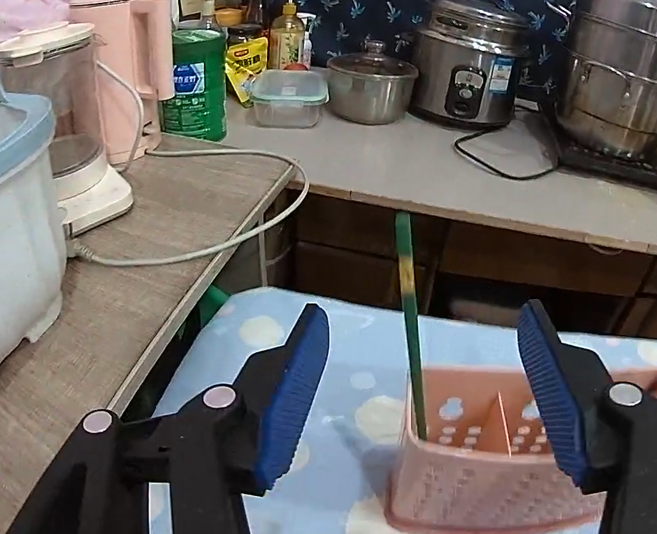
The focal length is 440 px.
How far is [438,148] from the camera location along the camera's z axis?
0.773 metres

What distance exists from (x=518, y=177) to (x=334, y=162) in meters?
0.321

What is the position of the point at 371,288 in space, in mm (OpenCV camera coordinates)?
(86, 42, 883)

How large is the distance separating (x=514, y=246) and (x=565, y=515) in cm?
52.8

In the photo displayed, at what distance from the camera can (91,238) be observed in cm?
46.4

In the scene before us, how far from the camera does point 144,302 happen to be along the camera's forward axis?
40.1 centimetres

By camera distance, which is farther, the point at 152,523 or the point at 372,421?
the point at 372,421

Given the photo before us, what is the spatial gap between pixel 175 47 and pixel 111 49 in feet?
0.459

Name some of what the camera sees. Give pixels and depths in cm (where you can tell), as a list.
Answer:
- counter (492, 182): 68.1 cm
- blender (69, 132): 50.7 cm
- pink perforated utensil basket (488, 468): 21.7 cm
- green chopstick (409, 311)
- wooden side table (84, 325): 37.0 cm

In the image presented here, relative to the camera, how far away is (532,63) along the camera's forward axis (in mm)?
955

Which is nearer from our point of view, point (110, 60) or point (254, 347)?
point (254, 347)

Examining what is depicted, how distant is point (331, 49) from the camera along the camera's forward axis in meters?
1.139

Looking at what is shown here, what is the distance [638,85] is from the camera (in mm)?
586

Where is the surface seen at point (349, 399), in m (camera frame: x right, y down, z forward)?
(0.016, 0.125, 0.404)

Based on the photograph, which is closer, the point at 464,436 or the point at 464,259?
the point at 464,436

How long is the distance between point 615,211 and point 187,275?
2.165 feet

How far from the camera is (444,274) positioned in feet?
2.671

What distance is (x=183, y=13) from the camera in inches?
34.63
